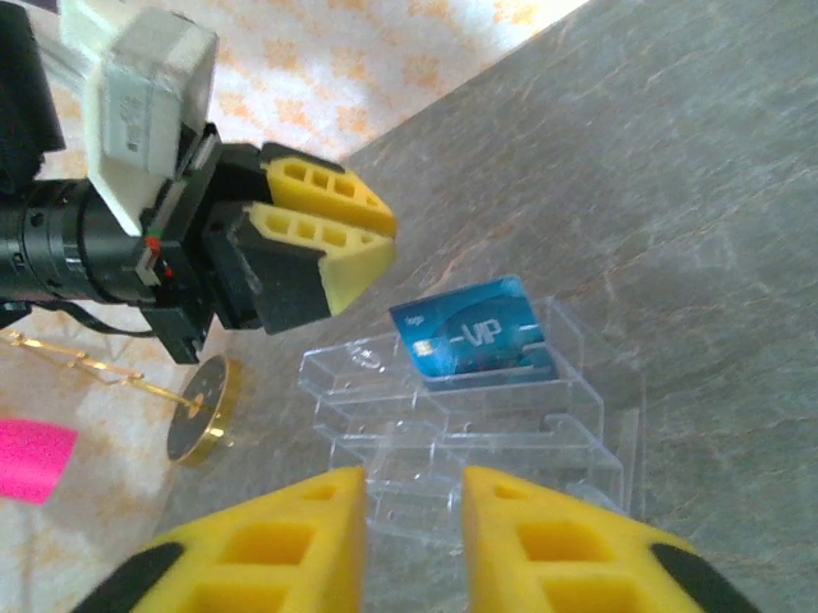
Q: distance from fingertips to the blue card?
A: About 15.9 centimeters
